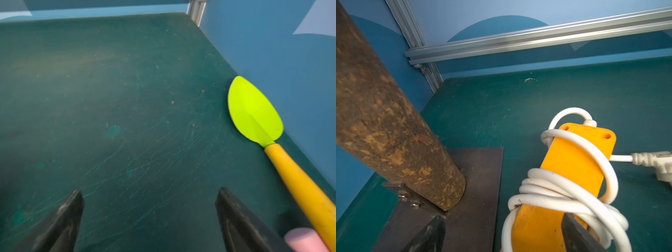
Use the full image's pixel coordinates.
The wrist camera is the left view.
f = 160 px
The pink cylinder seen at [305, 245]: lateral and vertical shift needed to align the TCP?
Right 13.6 cm; down 7.1 cm.

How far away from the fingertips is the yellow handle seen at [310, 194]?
Approximately 17.6 cm.

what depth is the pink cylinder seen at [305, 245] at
Approximately 13.8 cm.

